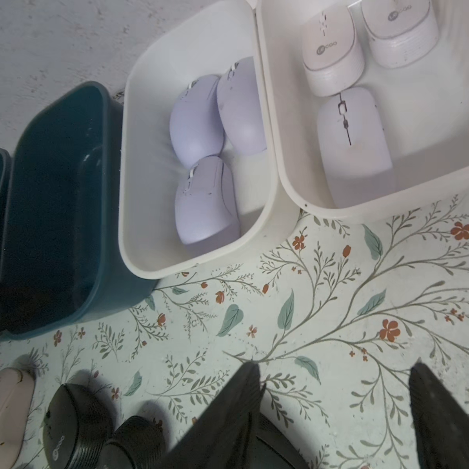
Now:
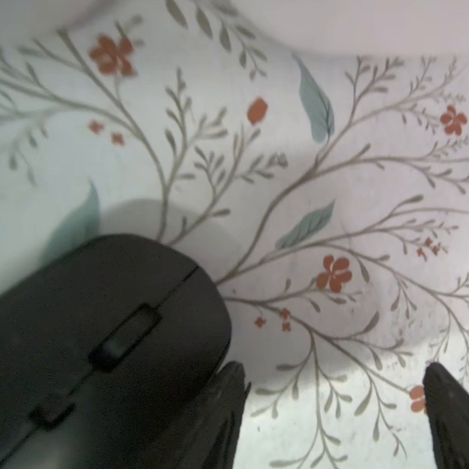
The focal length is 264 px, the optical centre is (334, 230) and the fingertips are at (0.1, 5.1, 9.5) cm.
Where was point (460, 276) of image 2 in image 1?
out of view
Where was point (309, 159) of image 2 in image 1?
[371, 269]
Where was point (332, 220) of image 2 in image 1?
[385, 299]
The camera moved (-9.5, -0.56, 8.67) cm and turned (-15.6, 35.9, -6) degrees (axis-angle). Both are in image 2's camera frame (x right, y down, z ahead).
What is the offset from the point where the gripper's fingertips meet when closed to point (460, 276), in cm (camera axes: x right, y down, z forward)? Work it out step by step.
In image 1: out of view, so can't triangulate
Estimated depth ≈ 13.6 cm
Right of the camera ≈ 6.5 cm
Down from the camera ≈ 2.2 cm
From the fingertips = (right, down, depth) - fingertips = (6.5, 2.2, 13.6) - (0.1, 5.1, 9.5) = (6.4, -2.9, 4.1) cm
Between the fingers? no
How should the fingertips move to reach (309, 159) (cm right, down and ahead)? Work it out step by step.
In image 1: (371, 269)
Lens distortion: small
With the camera's turn undone = (371, 269) rotated by (15.6, -35.9, 6) degrees = (193, 189)
Shift in x = 193 - 309 = -116 px
Pixels from centre = 193 - 334 = -141 px
Depth = (focal length * move right - pixels from centre * move ahead) / shift = (264 * (-9.5) - (-141) * 8.67) / (-116) = (-2508 - (-1222.47)) / (-116) = -1285.53 / (-116) = 11.1 cm
Right of the camera ≈ -1.0 cm
Down from the camera ≈ -2.8 cm
From the fingertips = (right, down, depth) - fingertips = (-1.0, -2.8, 11.1) - (0.1, 5.1, 9.5) = (-1.1, -7.9, 1.6) cm
Between the fingers? no
